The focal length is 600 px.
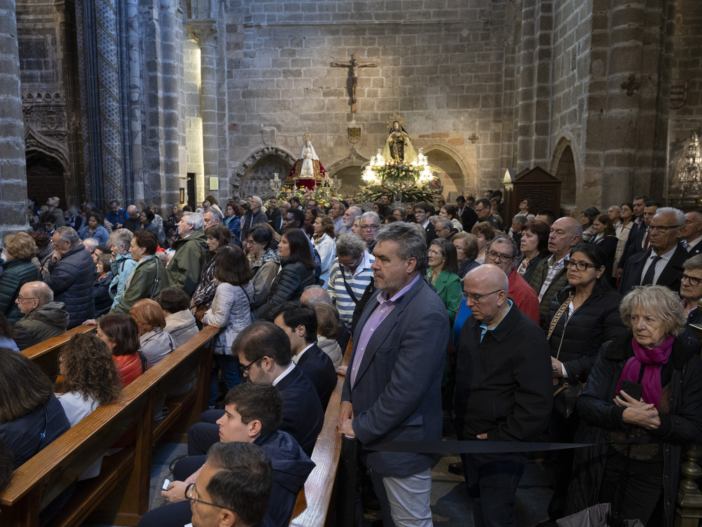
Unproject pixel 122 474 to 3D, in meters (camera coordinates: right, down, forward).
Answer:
(-1.26, 1.16, 3.29)

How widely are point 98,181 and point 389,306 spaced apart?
10.1 metres

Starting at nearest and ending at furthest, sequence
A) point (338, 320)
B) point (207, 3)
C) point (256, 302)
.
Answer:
point (338, 320) < point (256, 302) < point (207, 3)

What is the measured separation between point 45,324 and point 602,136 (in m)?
8.71

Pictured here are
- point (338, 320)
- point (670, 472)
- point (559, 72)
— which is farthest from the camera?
point (559, 72)

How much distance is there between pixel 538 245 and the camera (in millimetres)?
4888

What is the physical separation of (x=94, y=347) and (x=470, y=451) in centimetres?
187

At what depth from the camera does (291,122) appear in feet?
58.6

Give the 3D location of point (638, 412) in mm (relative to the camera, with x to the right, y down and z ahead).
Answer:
(1239, 642, 2649)

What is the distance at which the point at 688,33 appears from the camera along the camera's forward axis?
12.8 meters

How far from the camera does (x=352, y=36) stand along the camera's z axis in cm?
1764

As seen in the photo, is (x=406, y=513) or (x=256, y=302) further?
(x=256, y=302)

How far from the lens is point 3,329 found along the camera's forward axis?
3459 millimetres

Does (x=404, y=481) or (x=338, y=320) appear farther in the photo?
(x=338, y=320)

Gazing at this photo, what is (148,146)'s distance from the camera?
1180 cm

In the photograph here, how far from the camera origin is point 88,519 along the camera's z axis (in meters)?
3.36

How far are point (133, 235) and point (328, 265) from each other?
2002 mm

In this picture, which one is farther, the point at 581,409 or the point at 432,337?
the point at 581,409

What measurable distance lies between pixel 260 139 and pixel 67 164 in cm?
539

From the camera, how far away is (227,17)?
1744 centimetres

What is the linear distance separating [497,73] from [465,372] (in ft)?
53.4

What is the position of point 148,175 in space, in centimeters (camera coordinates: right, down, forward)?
(-404, -176, 1195)

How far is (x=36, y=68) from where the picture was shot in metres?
14.6
